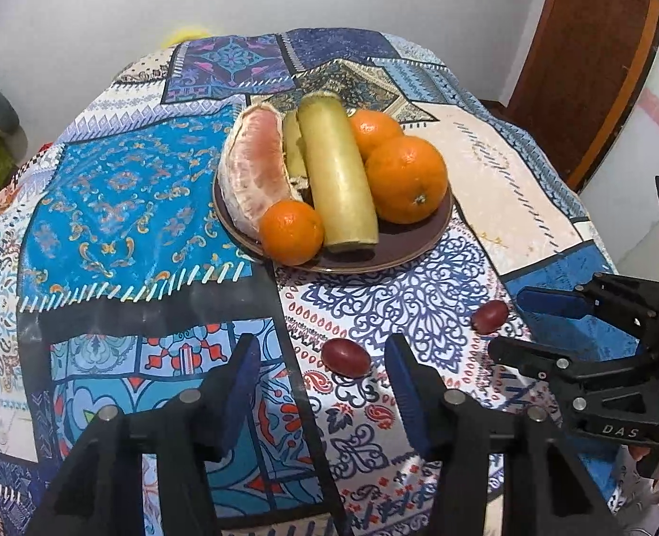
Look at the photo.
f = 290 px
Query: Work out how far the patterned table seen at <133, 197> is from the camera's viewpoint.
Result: approximately 206 mm
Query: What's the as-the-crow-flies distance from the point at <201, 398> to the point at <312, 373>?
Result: approximately 88 mm
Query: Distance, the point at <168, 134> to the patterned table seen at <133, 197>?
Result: approximately 122 mm
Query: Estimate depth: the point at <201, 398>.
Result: approximately 74 mm
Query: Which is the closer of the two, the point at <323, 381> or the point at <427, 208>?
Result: the point at <323, 381>
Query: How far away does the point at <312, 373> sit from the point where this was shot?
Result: approximately 155 mm
